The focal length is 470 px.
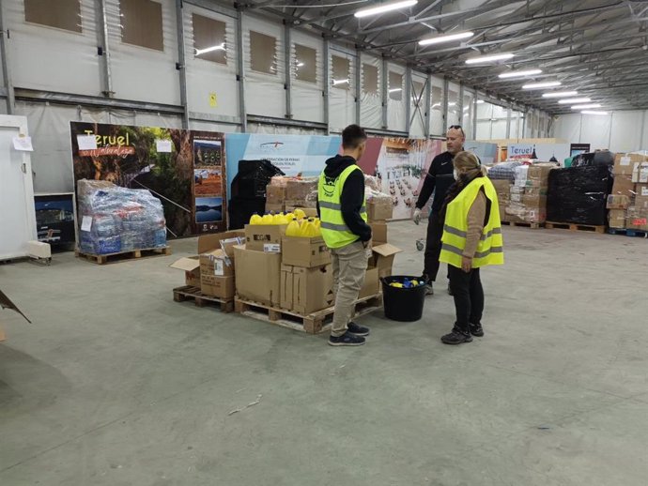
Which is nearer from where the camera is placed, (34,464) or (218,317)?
(34,464)

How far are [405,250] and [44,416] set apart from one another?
6370 mm

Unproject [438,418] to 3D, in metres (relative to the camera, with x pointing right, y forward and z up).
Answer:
(0.63, 2.63, -0.98)

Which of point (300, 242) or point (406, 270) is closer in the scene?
point (300, 242)

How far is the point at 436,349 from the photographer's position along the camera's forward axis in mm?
3660

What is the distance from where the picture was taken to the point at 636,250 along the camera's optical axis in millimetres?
8250

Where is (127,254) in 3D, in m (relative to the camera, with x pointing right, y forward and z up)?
(-3.05, 7.34, -0.18)

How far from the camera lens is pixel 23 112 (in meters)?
7.52

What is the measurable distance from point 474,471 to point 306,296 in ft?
6.92

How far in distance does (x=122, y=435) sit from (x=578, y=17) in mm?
13989

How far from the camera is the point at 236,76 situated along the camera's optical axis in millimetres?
10844

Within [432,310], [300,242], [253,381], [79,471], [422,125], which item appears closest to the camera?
[79,471]

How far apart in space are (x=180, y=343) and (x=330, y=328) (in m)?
1.24

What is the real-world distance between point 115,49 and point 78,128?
2.09 metres

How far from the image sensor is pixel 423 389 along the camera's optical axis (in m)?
2.98

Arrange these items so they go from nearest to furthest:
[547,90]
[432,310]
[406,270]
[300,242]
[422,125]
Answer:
[300,242], [432,310], [406,270], [422,125], [547,90]

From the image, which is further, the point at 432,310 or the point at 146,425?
the point at 432,310

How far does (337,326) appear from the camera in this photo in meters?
3.72

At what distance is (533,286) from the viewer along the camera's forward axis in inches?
224

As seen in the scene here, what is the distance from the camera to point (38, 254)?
6.66m

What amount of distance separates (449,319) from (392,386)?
159 centimetres

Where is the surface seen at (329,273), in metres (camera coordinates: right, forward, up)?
(0.05, 4.14, -0.27)

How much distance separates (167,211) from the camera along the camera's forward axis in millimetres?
8773
